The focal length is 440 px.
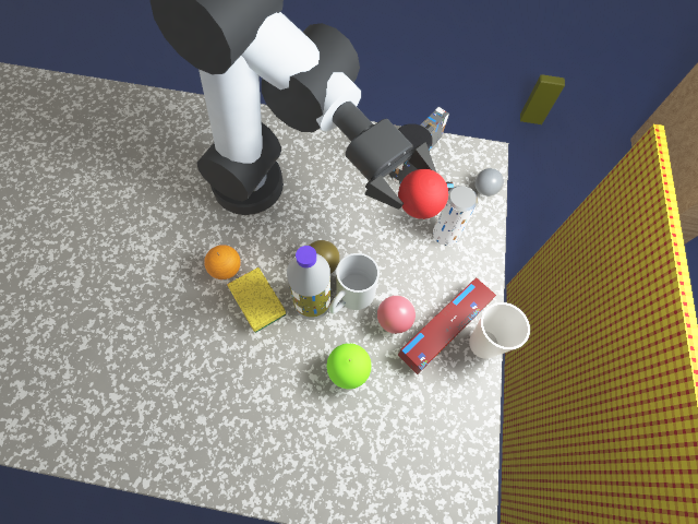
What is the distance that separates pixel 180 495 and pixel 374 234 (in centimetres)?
55.3

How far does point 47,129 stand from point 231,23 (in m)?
0.71

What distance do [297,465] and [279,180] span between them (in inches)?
20.59

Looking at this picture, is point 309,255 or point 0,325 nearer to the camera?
point 309,255

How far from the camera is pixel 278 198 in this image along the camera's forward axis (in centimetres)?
90.4

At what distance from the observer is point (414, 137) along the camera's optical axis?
0.85 m

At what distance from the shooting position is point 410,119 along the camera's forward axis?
78.16 inches

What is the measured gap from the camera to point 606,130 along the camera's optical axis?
199.1cm

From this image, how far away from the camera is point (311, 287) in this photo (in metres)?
0.67

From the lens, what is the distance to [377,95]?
2042 mm

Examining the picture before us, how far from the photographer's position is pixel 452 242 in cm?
86.1

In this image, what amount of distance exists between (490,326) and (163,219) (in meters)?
0.66

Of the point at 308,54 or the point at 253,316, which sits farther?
the point at 253,316

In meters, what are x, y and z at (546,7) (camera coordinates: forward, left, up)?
(2.351, -1.051, 1.352)

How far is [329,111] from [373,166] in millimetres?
108

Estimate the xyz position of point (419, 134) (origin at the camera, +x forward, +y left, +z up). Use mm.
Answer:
(852, -135, 244)

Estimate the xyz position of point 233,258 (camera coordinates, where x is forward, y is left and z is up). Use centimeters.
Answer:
(79.5, 20.6, 0.7)

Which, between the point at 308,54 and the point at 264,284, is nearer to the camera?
the point at 308,54

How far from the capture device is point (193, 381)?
2.454 feet

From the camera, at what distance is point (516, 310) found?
70.6 cm

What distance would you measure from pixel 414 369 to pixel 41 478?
1.27 m
